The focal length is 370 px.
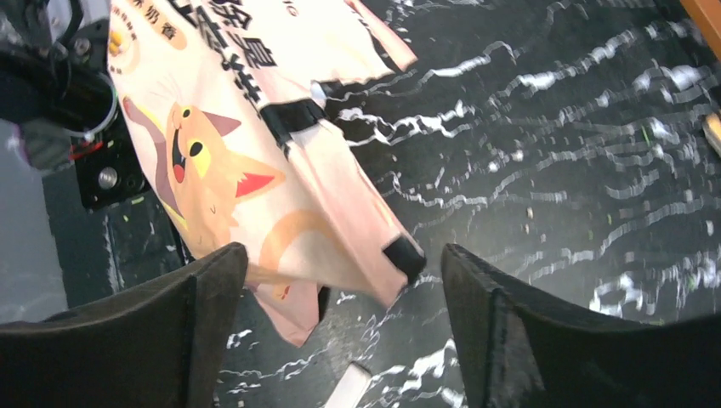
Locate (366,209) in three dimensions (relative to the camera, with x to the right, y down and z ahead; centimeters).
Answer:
(0.2, 0.1, 18.4)

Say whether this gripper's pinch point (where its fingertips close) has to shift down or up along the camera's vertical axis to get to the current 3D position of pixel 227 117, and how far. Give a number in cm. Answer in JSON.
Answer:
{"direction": "up", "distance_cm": 6.7}

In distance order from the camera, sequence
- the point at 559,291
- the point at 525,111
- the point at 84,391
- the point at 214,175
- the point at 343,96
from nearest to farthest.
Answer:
the point at 84,391 < the point at 214,175 < the point at 559,291 < the point at 525,111 < the point at 343,96

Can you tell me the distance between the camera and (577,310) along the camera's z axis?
8.0 centimetres

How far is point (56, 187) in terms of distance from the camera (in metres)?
0.367

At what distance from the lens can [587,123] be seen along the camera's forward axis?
0.298 m

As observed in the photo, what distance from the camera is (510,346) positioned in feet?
0.276

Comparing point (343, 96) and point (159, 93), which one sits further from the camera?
point (343, 96)

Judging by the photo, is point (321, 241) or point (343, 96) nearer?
point (321, 241)

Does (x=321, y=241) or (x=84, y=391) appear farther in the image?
(x=321, y=241)

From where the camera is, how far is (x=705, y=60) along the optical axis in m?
0.292

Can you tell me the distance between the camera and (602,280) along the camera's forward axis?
0.914ft

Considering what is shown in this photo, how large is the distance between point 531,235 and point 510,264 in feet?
0.094

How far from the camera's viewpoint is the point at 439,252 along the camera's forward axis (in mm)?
300

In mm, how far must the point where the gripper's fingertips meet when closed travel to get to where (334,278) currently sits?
56

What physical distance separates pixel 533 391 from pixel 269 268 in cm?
16.2

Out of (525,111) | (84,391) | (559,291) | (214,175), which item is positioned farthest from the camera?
(525,111)

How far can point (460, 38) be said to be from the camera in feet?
1.071

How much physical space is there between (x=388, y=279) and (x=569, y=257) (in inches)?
7.10

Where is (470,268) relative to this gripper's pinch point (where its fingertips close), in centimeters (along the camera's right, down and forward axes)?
(4.1, 0.1, -3.6)

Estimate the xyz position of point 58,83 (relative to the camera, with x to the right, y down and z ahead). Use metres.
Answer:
(-0.239, -0.098, 0.287)

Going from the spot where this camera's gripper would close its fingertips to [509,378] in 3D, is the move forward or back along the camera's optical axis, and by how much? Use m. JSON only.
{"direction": "back", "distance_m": 0.064}

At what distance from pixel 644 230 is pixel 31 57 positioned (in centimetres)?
46.8

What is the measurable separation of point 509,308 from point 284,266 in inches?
5.78

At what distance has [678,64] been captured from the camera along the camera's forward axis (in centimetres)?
29.5

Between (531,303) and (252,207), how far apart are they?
0.163 metres

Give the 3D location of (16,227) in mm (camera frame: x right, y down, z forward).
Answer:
(-346, 20, 366)
